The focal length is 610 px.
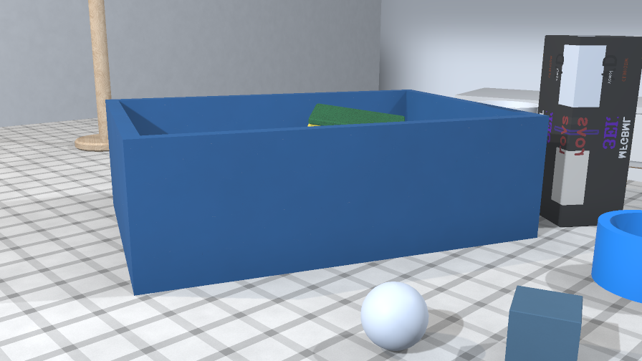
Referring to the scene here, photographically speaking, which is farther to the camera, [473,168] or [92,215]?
[92,215]

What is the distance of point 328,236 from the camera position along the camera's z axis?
514 millimetres

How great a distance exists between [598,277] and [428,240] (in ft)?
0.465

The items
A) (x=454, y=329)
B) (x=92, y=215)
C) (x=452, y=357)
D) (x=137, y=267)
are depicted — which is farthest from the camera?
(x=92, y=215)

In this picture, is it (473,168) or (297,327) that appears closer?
(297,327)

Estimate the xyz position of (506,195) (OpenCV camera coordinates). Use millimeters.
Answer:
(174, 14, 573)

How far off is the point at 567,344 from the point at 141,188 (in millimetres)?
302

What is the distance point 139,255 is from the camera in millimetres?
458

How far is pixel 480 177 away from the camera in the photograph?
1.829 feet

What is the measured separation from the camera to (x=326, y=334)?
40.7cm

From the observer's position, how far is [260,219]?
0.487m

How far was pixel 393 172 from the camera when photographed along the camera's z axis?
20.56 inches

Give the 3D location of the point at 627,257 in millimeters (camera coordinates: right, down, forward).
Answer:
(230, 58, 460)

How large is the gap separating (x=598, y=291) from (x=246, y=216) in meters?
0.282

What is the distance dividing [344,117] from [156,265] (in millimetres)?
244

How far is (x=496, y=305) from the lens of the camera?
1.483ft

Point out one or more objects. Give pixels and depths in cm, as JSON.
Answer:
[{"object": "ball", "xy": [394, 316], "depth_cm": 36.7}, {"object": "cube", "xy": [544, 326], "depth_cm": 35.1}, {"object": "box", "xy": [587, 124], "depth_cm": 60.7}]

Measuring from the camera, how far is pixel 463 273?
20.06 inches
